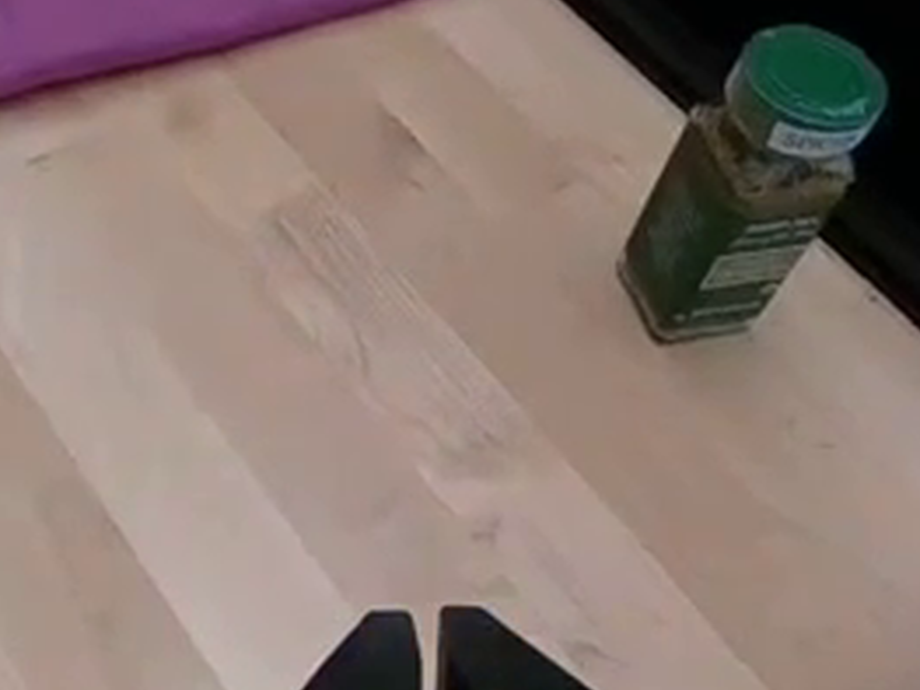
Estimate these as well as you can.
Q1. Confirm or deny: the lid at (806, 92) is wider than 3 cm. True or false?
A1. True

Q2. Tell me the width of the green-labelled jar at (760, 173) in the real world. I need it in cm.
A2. 5.3

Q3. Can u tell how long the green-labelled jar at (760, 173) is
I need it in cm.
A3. 11.1

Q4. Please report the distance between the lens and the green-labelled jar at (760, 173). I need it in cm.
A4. 34.8

